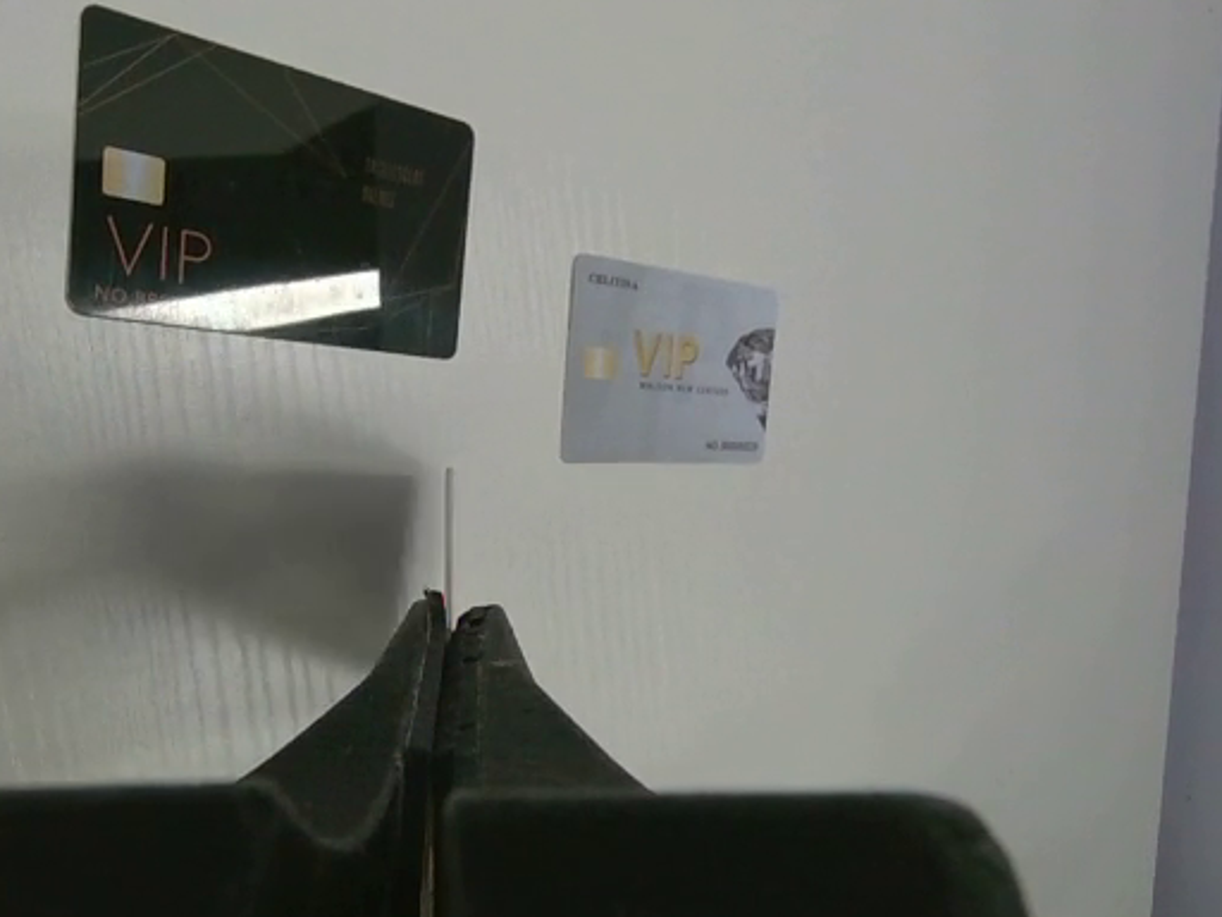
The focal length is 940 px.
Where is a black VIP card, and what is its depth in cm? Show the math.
Position in the image: (261, 197)
Opposite edges: (74, 159), (465, 207)
Size in pixels = √((465 − 74)² + (207 − 159)²) = 394 px
Real size ≈ 8.3 cm
Depth = focal length × real size ÷ size in pixels = 940 × 8.3 ÷ 394 = 19.8 cm
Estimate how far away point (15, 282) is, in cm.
15.8
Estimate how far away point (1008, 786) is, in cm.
45.5
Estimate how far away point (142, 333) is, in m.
0.172
